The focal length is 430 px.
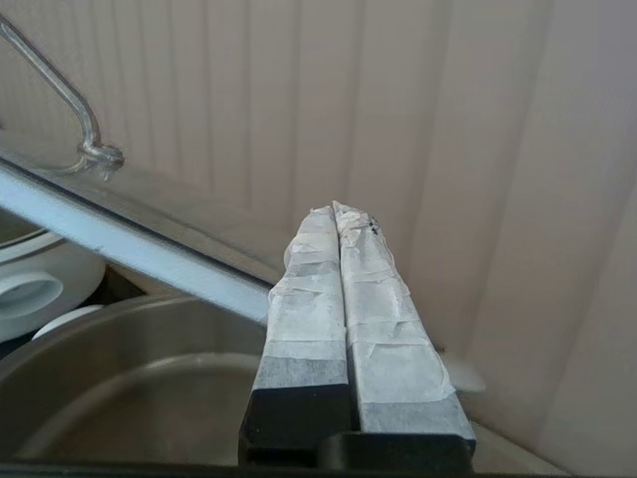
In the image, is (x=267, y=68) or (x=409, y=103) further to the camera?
(x=267, y=68)

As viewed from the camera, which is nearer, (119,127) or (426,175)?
(426,175)

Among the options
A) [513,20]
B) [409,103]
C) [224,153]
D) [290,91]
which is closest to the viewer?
[513,20]

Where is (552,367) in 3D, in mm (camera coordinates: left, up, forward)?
(-182, -100, 337)

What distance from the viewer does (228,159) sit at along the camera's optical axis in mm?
528

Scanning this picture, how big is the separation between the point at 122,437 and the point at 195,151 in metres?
0.36

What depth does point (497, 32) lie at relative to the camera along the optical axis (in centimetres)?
29.5

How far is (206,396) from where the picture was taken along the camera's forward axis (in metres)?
0.41

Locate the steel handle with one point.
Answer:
(68, 99)

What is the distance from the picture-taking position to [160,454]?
1.170 feet

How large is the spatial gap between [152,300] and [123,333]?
39 millimetres

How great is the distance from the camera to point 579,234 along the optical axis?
297 mm

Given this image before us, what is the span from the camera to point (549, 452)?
0.36 metres

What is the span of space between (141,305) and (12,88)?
88.2 cm

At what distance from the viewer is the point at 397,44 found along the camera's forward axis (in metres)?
0.34

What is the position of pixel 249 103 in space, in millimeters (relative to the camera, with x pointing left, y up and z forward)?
(78, 152, 475)

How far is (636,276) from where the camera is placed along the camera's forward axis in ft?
0.93

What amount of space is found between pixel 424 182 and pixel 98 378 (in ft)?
1.13
